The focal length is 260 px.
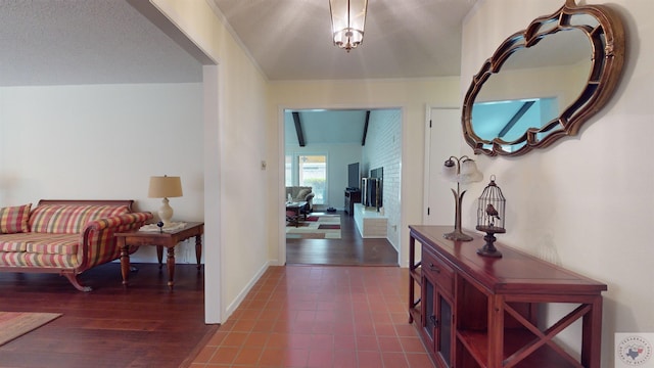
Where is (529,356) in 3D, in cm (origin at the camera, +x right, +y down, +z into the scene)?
(91, 77, 117)

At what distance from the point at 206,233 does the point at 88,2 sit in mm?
1884

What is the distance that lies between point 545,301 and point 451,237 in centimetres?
72

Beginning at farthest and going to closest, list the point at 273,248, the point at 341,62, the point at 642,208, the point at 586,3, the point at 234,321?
the point at 273,248
the point at 341,62
the point at 234,321
the point at 586,3
the point at 642,208

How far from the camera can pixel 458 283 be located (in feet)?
4.39

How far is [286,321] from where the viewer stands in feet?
7.13

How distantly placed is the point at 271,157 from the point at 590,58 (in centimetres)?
308

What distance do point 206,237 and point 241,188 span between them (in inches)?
25.3

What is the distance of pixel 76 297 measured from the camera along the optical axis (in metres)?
2.64

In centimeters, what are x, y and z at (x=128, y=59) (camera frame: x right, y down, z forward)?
(-217, -135, 284)

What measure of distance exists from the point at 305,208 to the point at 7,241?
16.8 feet

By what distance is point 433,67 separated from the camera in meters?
3.10

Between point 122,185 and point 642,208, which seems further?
point 122,185

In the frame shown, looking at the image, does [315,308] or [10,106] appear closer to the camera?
[315,308]

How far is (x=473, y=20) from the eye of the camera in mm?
1988

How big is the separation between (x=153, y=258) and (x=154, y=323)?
186 cm

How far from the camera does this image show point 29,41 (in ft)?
8.00

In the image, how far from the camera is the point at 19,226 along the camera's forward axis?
3307mm

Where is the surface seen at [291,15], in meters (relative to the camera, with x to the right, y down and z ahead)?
(-0.28, -1.35, 2.09)

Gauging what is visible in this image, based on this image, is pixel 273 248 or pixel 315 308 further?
pixel 273 248

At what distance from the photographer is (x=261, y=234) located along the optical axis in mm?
3262

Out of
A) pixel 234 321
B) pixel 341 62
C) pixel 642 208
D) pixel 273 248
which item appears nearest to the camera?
pixel 642 208

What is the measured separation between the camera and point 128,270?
2936mm
